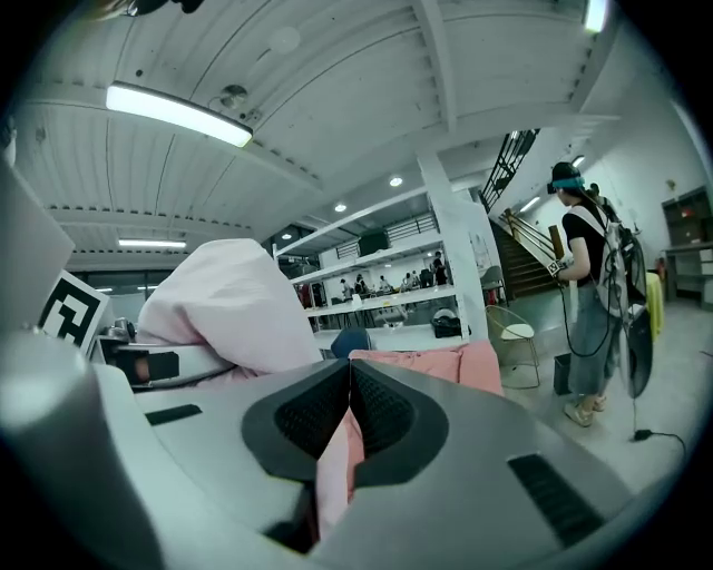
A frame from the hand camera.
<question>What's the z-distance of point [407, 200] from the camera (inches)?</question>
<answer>51.2 in</answer>
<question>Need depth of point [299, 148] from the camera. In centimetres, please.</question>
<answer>154.9 cm</answer>
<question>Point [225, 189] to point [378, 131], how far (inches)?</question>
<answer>81.4 in</answer>
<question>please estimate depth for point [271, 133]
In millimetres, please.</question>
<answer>1237 mm</answer>
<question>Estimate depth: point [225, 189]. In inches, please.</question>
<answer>69.9 in</answer>
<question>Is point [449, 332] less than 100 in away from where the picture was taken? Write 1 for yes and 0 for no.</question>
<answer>1</answer>
